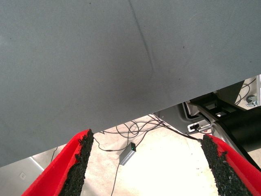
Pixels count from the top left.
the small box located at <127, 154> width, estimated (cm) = 8
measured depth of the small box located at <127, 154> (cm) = 126
